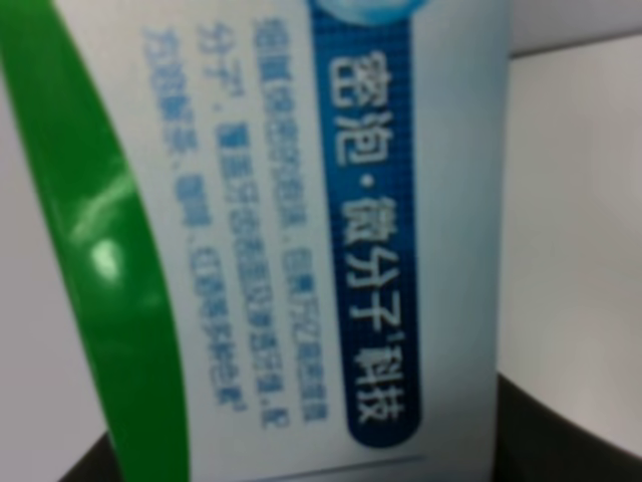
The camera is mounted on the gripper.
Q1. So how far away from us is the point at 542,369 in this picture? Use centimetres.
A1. around 35.8 cm

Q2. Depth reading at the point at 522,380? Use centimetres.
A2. around 36.5 cm

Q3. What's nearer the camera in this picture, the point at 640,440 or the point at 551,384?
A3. the point at 640,440

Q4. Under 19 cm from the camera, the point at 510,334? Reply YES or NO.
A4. NO

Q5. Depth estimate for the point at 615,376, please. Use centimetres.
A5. around 32.4 cm

